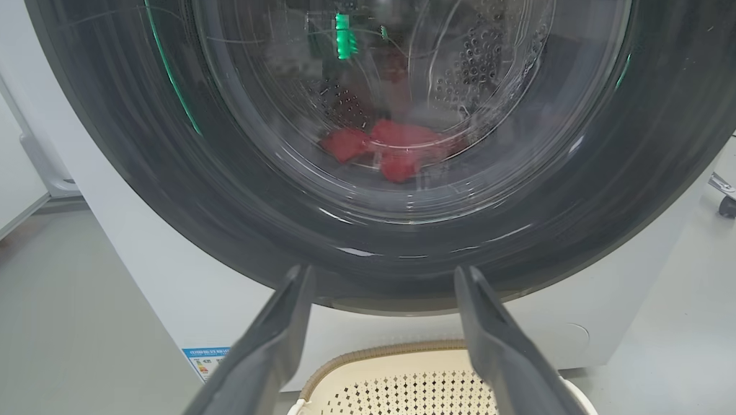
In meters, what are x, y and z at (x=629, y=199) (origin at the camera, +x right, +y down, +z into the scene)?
(0.217, -0.007, 0.276)

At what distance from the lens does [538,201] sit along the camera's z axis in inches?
12.26

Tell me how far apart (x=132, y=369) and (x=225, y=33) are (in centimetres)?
45.8

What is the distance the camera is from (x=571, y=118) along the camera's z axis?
0.958 ft

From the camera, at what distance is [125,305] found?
0.569 m

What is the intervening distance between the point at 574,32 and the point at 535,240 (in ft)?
0.573

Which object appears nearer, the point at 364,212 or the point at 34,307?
the point at 364,212

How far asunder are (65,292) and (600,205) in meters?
0.762

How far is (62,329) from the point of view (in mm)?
518

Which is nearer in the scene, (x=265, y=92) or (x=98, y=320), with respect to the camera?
(x=265, y=92)

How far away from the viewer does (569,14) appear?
10.94 inches

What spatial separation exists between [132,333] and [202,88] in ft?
1.407

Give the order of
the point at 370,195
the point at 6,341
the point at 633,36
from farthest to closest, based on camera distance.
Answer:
the point at 6,341, the point at 370,195, the point at 633,36

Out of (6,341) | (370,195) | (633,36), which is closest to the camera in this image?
(633,36)

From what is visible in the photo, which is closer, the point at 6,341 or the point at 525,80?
the point at 525,80

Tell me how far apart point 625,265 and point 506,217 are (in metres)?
0.167

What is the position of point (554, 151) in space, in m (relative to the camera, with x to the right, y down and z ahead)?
(0.165, -0.050, 0.304)

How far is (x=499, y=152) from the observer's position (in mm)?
339

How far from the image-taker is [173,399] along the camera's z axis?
448mm

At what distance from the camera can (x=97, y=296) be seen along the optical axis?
0.575m

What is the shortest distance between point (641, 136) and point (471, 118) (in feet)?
0.476

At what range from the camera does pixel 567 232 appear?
0.301 m

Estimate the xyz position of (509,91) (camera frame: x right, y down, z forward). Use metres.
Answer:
(0.133, -0.109, 0.331)
